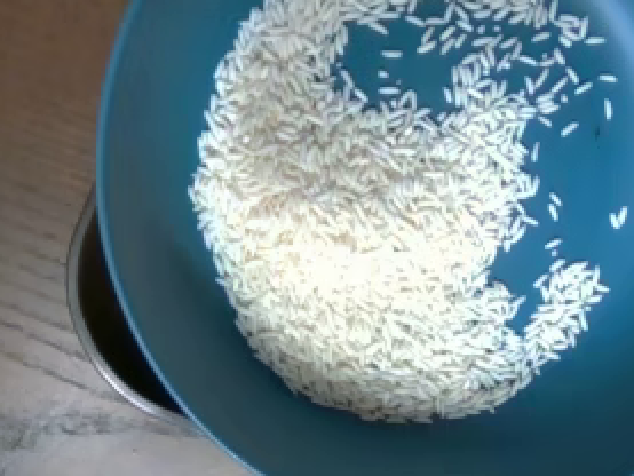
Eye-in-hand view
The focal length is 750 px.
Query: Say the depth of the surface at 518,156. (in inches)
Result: 9.6 in
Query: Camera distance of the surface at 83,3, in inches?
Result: 9.2 in
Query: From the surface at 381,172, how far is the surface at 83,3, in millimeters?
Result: 106 mm
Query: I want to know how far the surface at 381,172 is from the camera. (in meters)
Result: 0.238 m
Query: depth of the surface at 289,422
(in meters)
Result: 0.225 m
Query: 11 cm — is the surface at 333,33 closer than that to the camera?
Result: no
